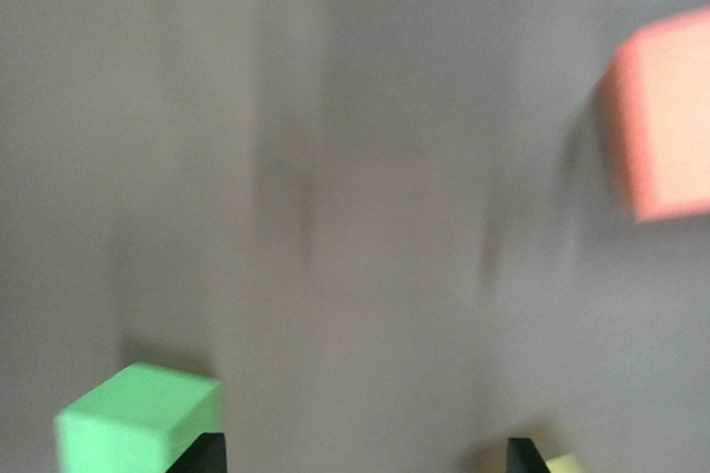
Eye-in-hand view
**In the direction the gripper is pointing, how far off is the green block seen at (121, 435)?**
About 8.4 centimeters

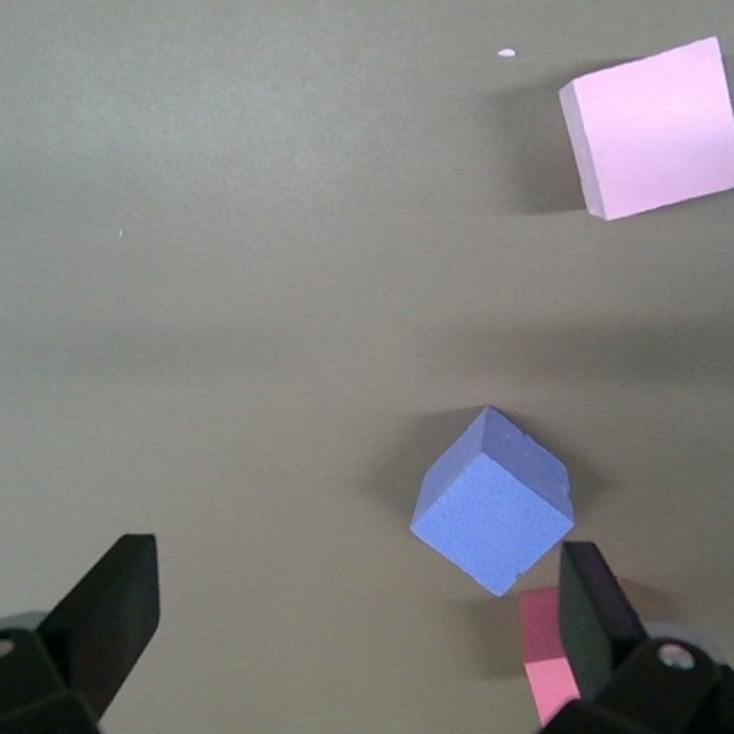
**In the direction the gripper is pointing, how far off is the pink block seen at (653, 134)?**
About 13.4 centimeters

